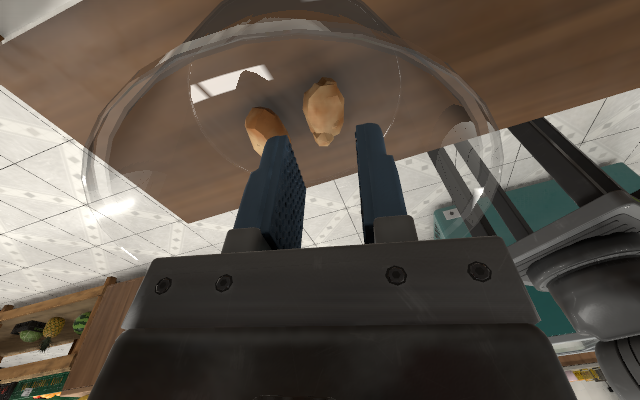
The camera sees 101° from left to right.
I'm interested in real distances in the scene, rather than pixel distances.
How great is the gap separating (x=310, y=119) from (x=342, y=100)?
2.1cm

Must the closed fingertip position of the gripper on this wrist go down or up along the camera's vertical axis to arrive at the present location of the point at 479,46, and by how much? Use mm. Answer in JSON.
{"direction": "up", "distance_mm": 67}

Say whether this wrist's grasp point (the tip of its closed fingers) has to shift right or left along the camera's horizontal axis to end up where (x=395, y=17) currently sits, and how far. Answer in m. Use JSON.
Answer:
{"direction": "right", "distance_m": 0.034}

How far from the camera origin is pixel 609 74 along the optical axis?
16.8 centimetres

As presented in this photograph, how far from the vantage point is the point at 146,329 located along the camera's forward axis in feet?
0.212

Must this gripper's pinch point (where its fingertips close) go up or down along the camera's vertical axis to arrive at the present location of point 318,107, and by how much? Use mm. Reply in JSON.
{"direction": "up", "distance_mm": 31}

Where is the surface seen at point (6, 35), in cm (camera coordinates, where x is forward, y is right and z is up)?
(11.3, -13.5, 7.1)

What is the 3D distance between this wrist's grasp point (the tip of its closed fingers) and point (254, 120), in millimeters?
52

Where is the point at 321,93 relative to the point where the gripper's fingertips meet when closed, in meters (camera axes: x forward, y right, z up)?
(0.010, -0.003, 0.037)

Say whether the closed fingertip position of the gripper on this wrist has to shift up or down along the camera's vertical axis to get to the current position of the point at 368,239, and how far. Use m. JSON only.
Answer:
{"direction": "down", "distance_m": 0.032}

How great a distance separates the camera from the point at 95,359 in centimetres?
169.2

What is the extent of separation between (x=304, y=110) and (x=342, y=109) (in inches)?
0.85

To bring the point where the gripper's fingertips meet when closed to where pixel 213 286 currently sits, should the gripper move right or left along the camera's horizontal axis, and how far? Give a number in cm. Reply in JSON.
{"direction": "left", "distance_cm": 3.1}

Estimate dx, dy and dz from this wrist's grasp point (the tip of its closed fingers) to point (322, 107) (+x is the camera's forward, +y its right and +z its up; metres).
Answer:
(0.013, -0.002, 0.031)

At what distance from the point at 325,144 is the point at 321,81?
3.5 cm

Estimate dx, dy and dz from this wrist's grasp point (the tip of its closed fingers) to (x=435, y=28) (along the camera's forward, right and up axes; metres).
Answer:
(0.009, 0.057, 0.071)

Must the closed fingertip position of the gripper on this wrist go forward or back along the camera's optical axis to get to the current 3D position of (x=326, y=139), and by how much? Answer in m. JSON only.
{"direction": "forward", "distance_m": 0.026}

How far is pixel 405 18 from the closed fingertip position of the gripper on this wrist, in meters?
0.083

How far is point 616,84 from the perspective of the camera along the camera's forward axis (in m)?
0.174

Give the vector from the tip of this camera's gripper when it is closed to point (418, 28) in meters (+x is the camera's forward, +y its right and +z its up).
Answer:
(0.008, 0.048, 0.071)
